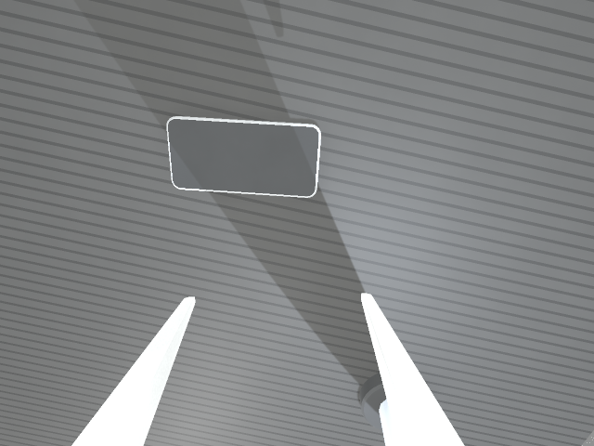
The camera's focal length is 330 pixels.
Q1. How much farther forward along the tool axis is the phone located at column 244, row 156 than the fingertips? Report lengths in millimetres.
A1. 185 millimetres

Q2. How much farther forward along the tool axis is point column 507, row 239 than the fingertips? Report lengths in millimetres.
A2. 170 millimetres

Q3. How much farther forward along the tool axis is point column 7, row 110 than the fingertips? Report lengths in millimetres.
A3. 210 millimetres

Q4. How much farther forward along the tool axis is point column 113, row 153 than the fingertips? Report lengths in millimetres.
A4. 202 millimetres

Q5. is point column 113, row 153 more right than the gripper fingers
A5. no

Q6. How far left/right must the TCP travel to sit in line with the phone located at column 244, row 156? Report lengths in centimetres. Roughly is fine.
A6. left 4 centimetres

